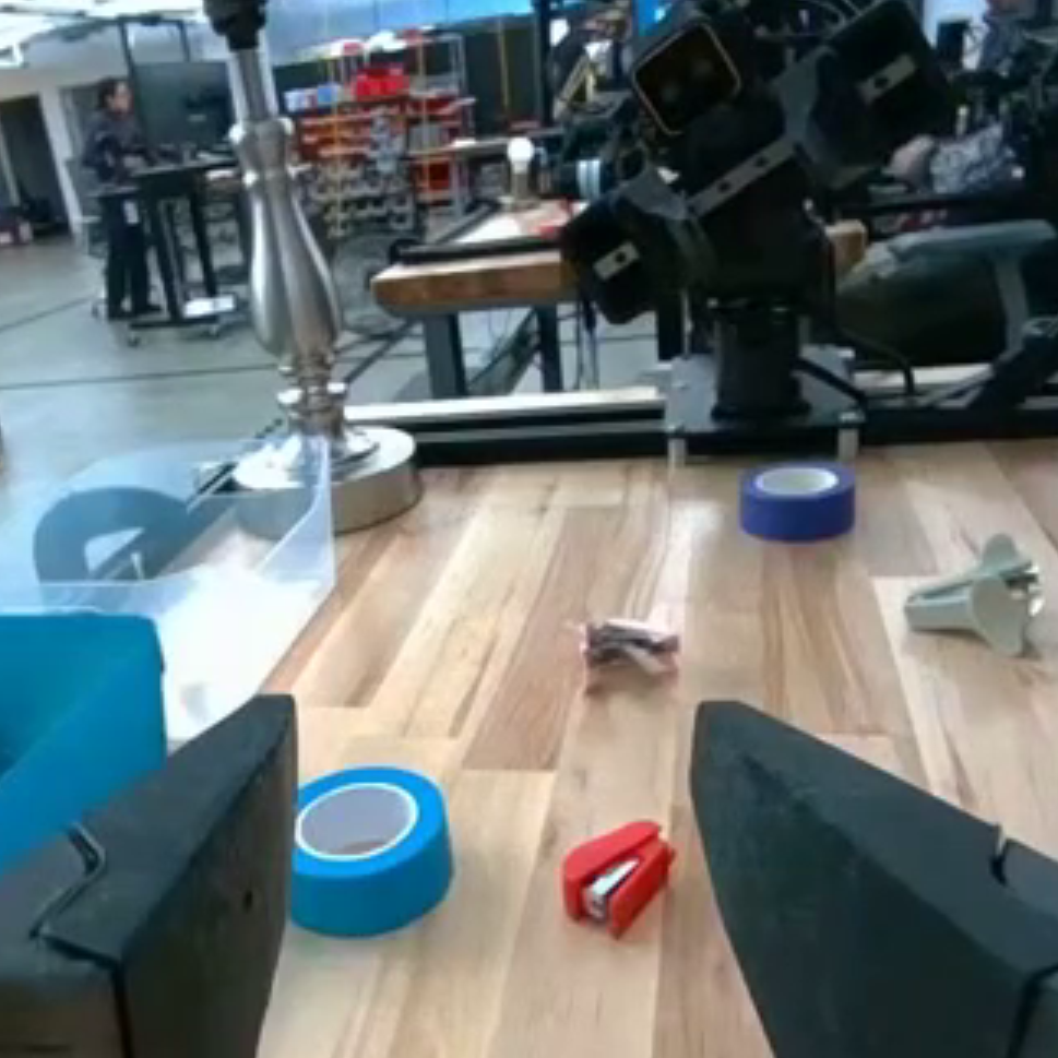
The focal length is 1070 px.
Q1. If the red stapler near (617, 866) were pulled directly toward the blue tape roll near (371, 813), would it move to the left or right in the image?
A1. left

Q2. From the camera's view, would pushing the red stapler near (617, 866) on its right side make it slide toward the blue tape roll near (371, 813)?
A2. yes

